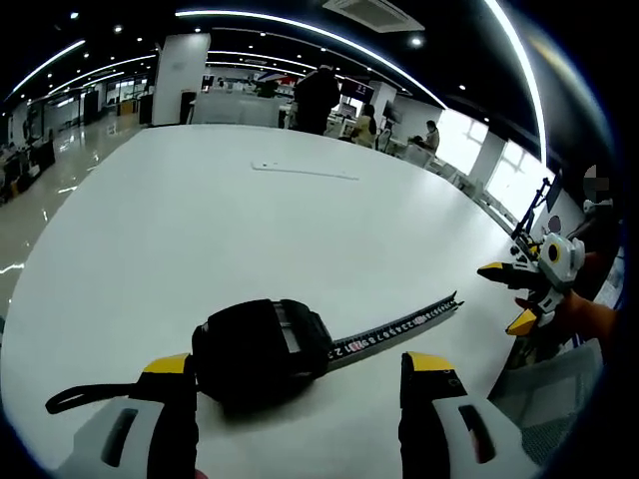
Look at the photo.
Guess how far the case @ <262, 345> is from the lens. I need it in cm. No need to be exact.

9 cm

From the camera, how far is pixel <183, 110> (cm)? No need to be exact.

347 cm

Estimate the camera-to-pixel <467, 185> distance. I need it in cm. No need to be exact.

319 cm

